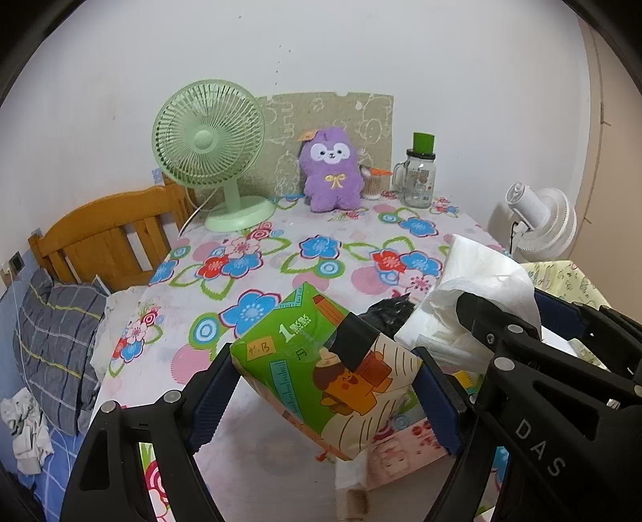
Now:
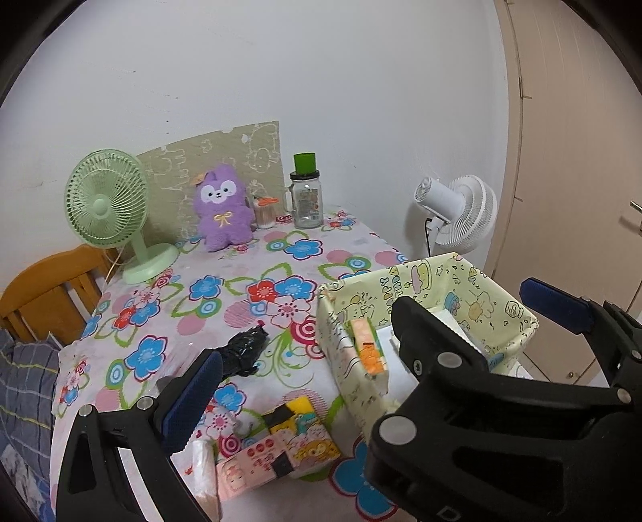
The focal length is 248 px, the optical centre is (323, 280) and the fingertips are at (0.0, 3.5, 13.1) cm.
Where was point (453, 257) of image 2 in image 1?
[569, 265]
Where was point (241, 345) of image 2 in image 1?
[390, 313]
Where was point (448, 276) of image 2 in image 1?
[562, 281]
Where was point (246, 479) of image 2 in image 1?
[410, 461]
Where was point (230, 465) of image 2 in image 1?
[387, 448]
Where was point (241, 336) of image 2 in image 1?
[389, 304]
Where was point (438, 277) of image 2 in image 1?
[557, 280]
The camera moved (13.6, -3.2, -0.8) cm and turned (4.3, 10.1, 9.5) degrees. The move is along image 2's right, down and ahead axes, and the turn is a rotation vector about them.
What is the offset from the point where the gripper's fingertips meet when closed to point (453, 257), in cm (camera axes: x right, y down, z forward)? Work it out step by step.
In image 1: (569, 265)
Lens distortion: too large to triangulate
Depth by eye ~ 29.4 cm
Right of the camera ~ 17.1 cm
Down from the camera ~ -3.0 cm
From the fingertips = (right, down, depth) - fingertips = (17.1, -3.0, 29.4) - (0.0, 3.5, 13.1) = (17.1, -6.5, 16.3) cm
Is that point where the fingertips would close? no
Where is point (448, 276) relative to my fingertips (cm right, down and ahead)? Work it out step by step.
In image 1: (562, 281)
Lens distortion: too large to triangulate
Depth by eye ~ 30.6 cm
Right of the camera ~ 17.0 cm
Down from the camera ~ -0.5 cm
From the fingertips = (right, down, depth) - fingertips = (17.0, -0.5, 30.6) - (0.0, 3.5, 13.1) = (17.0, -4.0, 17.5) cm
Is that point where the fingertips would close? no
